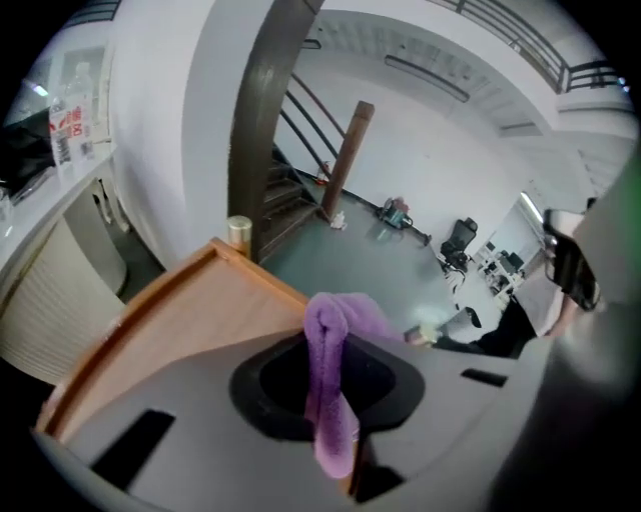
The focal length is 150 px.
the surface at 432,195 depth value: 2.05 m
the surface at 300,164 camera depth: 2.42 m
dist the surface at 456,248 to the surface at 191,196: 3.05 m
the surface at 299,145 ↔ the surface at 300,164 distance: 0.33 m
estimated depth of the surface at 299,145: 2.20 m
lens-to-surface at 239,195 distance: 0.32 m
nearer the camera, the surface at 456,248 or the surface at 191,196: the surface at 191,196
